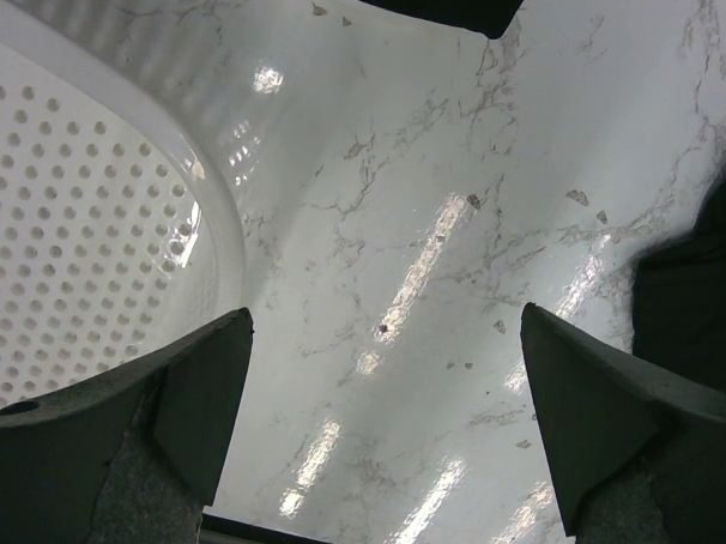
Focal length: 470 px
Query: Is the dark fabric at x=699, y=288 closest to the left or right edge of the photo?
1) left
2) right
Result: 2
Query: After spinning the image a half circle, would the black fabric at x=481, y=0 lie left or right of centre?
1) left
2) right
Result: 1
